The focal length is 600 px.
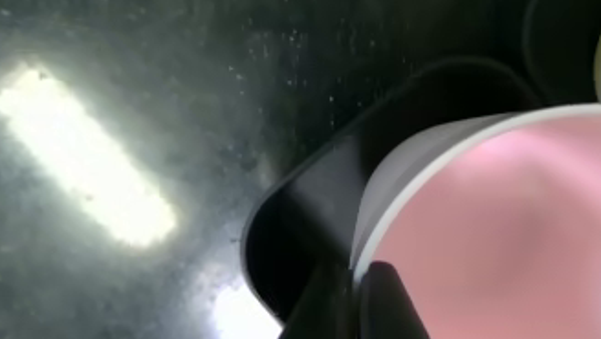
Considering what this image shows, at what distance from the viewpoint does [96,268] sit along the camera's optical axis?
198 millimetres

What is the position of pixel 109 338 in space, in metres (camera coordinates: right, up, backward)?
(-0.063, -0.055, -0.203)

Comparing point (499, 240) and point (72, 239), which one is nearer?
point (499, 240)

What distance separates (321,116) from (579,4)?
0.090 metres

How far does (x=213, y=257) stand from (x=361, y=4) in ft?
0.311

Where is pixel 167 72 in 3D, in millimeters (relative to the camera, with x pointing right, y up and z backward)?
(-42, 31, -187)

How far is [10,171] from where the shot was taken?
190 millimetres

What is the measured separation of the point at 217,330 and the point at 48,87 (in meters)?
0.096

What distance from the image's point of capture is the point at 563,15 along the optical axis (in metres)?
0.182

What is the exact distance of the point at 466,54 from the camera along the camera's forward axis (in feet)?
0.618

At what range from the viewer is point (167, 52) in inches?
7.31

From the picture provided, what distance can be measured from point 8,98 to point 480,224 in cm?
14.7

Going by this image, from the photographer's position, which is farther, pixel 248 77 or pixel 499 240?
pixel 248 77

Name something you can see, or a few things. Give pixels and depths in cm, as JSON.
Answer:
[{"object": "rack", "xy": [295, 207], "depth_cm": 19.4}]

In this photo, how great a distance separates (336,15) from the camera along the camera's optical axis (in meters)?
0.185

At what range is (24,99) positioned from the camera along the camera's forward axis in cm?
18.6

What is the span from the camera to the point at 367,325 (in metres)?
0.080
